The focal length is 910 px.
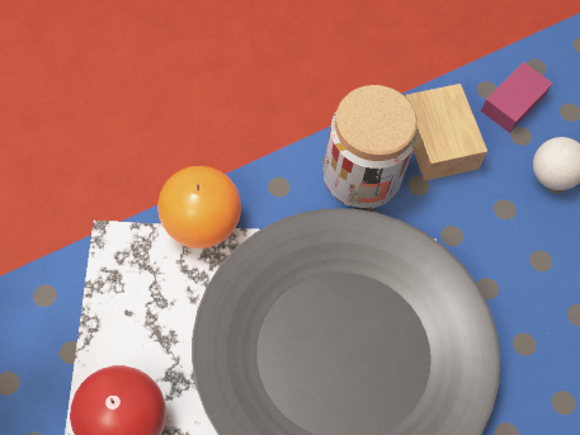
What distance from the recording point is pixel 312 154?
0.881 m

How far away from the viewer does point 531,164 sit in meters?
0.888

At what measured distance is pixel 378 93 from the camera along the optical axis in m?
0.789

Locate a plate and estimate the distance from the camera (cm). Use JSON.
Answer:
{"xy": [345, 357], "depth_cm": 79.0}

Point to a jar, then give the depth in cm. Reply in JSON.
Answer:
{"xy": [369, 146], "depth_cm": 76.6}

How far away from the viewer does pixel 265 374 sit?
780 millimetres

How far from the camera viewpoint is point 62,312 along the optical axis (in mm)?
798

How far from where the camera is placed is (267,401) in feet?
2.522

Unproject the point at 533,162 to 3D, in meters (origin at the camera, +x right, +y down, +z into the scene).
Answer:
(0.228, -0.051, 0.862)

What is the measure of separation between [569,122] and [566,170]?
93 mm

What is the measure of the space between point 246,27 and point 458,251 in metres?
1.141

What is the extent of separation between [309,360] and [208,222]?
148mm

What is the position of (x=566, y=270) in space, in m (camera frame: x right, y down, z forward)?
(0.254, 0.049, 0.842)

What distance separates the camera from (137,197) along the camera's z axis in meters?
1.697

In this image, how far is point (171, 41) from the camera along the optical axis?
6.076 ft
